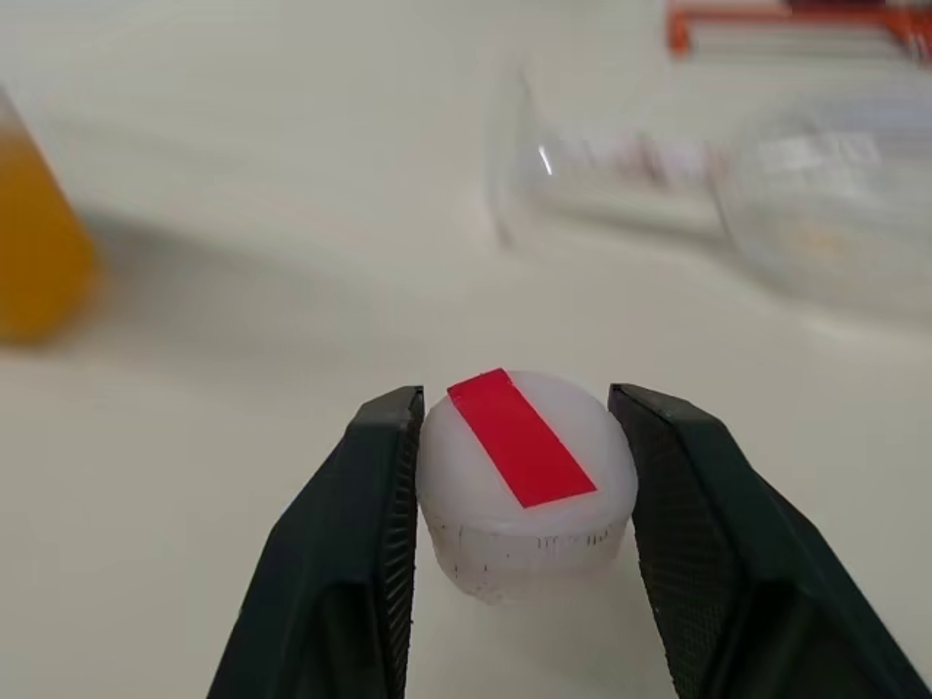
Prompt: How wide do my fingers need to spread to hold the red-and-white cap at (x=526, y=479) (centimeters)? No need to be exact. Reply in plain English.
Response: Width-wise, the red-and-white cap at (x=526, y=479) comes in at 3 cm.

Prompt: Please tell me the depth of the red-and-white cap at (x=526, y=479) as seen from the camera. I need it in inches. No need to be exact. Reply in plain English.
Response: The distance between the lens and the red-and-white cap at (x=526, y=479) is 3 in.

